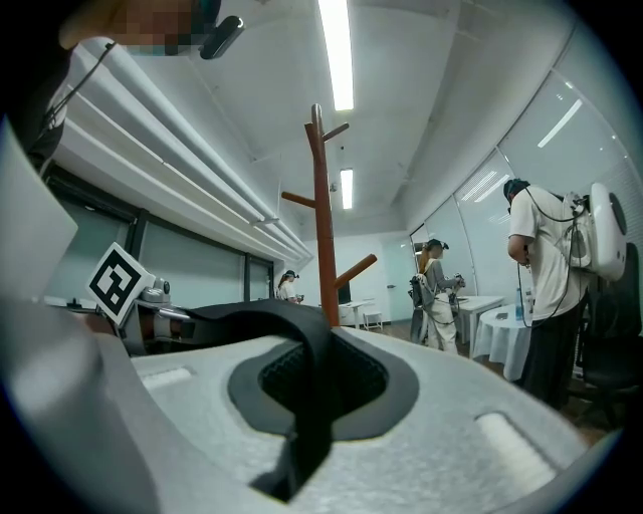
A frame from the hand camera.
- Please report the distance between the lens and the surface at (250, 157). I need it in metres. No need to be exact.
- 2.1 m.
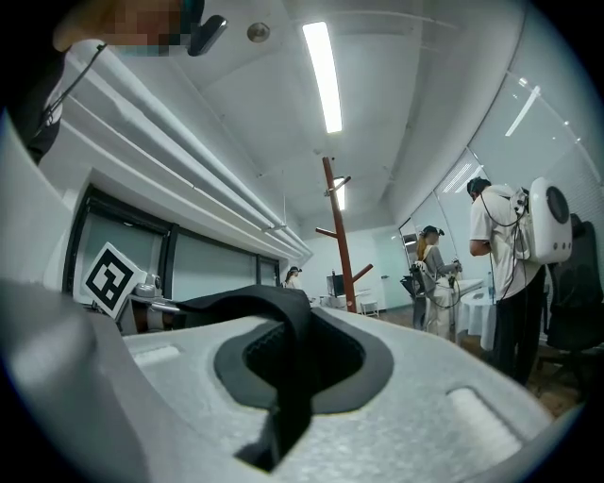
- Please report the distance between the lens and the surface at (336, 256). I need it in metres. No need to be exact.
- 4.4 m.
